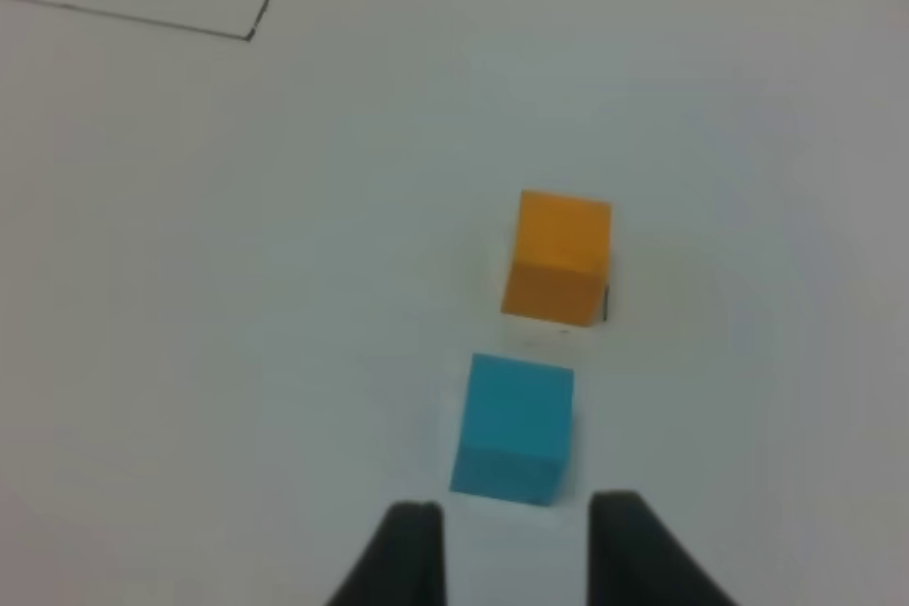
Input: Please indicate whether the orange cube at (561, 254) is to the left or right of the robot's gripper in the image.
Output: right
Input: Would the blue cube at (515, 427) be to the right of the fingers in this picture? Write 1 for yes and 0 for no.
Output: 1
Input: The orange cube at (561, 254) stays where it is. Does the blue cube at (515, 427) need to move up or down in the image to get there?
Output: up
